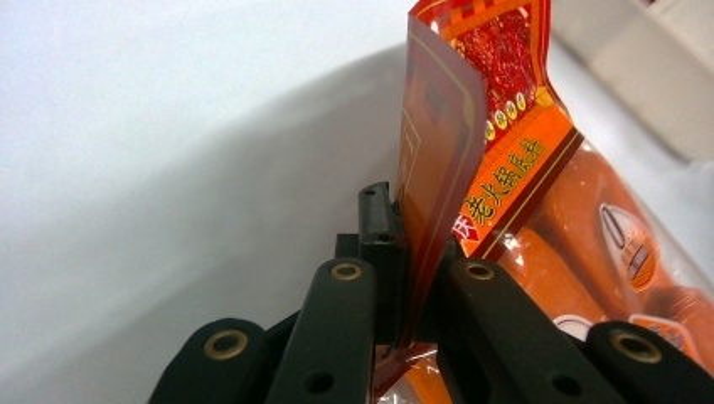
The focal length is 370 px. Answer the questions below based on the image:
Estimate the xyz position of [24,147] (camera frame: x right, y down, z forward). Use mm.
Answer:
(-106, -18, 115)

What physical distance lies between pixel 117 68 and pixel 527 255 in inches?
7.10

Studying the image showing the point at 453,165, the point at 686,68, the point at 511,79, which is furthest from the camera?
the point at 686,68

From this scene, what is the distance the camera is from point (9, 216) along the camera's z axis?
4.15 inches

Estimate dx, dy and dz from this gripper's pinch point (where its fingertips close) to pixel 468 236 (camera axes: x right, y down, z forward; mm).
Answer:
(33, 6, 27)

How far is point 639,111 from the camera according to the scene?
0.257 meters

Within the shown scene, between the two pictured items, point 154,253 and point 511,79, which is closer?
point 154,253

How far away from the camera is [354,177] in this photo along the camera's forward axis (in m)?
0.155

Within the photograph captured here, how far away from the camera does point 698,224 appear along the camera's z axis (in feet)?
0.755

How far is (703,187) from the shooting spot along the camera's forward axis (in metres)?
0.253

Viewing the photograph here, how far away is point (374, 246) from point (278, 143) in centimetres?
8.3

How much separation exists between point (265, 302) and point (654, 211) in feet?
0.772

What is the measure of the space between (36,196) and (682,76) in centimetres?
33.3

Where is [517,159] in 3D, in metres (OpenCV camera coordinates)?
(0.075, -0.020, 0.169)

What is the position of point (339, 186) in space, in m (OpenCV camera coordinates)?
(-0.007, -0.007, 0.150)

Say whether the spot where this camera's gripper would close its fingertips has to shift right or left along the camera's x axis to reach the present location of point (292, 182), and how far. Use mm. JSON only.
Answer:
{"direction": "left", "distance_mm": 35}

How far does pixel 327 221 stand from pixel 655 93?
9.78 inches

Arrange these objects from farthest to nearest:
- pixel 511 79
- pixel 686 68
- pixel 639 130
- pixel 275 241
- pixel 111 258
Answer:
1. pixel 639 130
2. pixel 686 68
3. pixel 511 79
4. pixel 275 241
5. pixel 111 258

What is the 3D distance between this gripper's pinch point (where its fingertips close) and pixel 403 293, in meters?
0.032

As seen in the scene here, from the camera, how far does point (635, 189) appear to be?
224mm

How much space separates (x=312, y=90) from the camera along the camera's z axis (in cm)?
16.9

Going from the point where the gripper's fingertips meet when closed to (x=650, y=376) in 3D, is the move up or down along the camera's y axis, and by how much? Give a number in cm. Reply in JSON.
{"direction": "down", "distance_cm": 1.7}

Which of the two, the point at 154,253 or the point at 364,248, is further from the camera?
the point at 154,253

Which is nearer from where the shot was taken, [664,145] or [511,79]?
[511,79]

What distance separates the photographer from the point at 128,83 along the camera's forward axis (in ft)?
0.453

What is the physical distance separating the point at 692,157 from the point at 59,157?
35.5 centimetres

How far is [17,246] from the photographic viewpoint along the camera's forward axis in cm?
10.3
